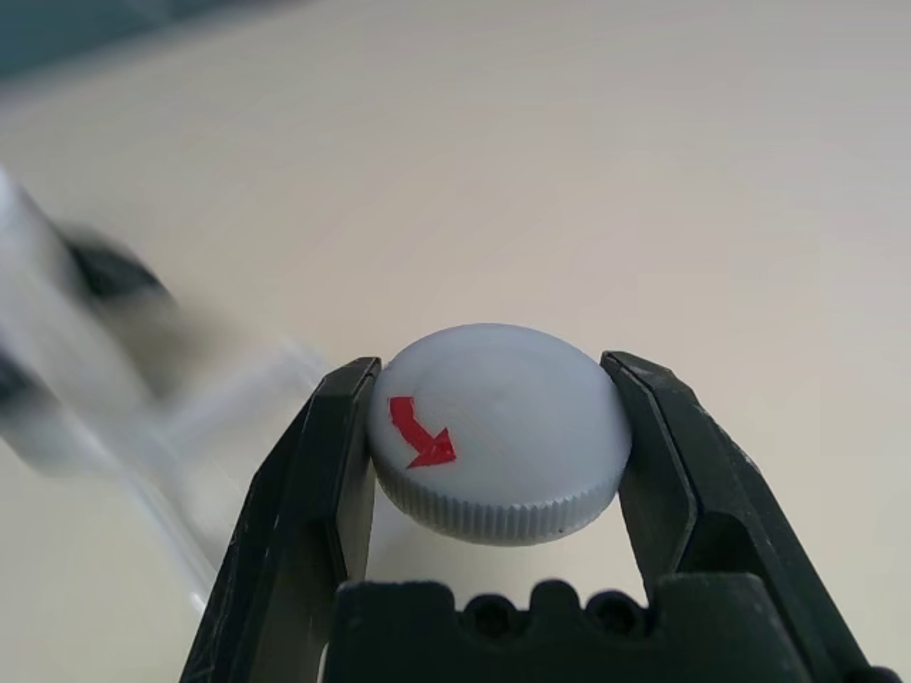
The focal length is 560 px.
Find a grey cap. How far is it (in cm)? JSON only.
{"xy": [498, 429], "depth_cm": 10.3}
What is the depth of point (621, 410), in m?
0.11
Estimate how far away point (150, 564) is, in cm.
26.2
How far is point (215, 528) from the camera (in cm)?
27.0
